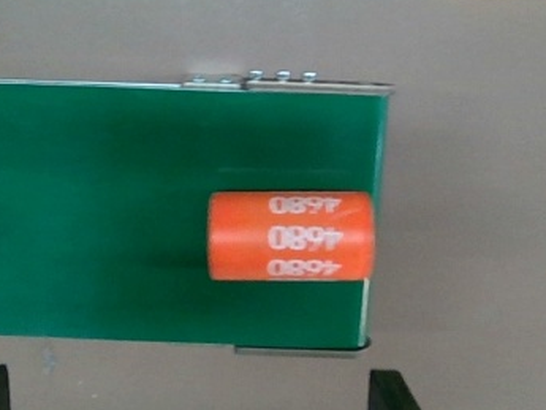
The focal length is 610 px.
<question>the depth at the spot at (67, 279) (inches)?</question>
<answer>Approximately 13.6 inches.</answer>
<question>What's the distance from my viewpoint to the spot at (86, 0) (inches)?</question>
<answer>Roughly 14.5 inches from the viewpoint.</answer>
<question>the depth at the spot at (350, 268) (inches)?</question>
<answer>The spot at (350, 268) sits about 12.8 inches away.</answer>
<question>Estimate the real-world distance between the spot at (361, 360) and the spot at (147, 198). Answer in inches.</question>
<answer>It's about 8.2 inches.</answer>
